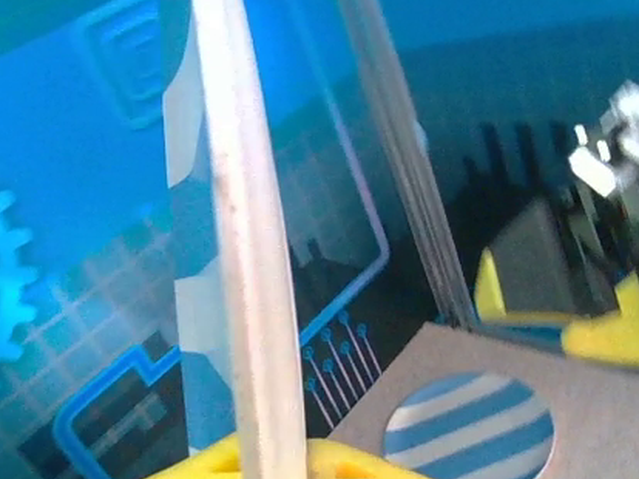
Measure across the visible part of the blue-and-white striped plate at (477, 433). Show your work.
Physical size ≈ 19.1 cm
Edge pixels: (406, 400), (547, 461)
Apparent size = √((547 − 406)² + (461 − 400)²) = 154 px
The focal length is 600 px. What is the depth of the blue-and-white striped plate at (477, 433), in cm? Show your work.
Distance = focal length × physical size / apparent size = 600 × 19.1 / 154 = 74.4 cm
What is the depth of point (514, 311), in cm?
29.2
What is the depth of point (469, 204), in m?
0.821
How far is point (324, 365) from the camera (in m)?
0.799
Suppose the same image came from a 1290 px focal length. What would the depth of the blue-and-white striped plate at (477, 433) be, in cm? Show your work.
Distance = focal length × physical size / apparent size = 1290 × 19.1 / 154 = 160.0 cm
